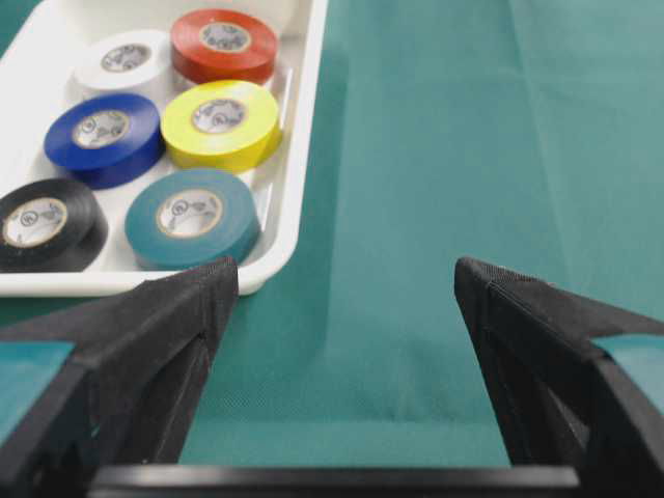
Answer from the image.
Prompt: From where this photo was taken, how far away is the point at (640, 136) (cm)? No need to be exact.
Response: 40 cm

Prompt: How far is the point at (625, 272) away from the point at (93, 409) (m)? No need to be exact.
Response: 0.31 m

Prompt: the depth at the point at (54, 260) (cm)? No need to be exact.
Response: 35 cm

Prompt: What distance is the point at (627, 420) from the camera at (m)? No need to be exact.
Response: 0.09 m

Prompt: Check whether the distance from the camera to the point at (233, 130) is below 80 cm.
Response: yes

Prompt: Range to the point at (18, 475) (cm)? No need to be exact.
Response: 9 cm

